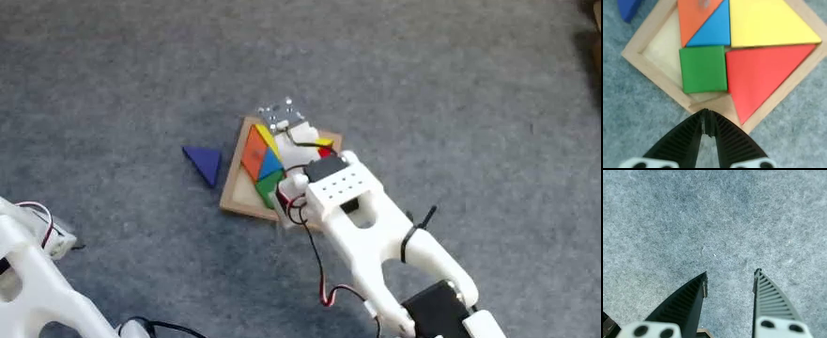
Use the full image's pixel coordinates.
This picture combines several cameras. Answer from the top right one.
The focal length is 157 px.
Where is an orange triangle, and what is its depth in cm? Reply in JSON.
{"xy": [695, 17], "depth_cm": 11.8}
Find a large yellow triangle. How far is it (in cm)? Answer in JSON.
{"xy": [767, 20], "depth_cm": 11.7}
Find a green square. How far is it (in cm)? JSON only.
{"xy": [703, 68], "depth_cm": 12.4}
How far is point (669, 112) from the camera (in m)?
0.142
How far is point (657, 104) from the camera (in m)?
0.141
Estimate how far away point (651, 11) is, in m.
0.127
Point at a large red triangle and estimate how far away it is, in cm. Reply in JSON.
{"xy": [760, 77], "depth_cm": 12.5}
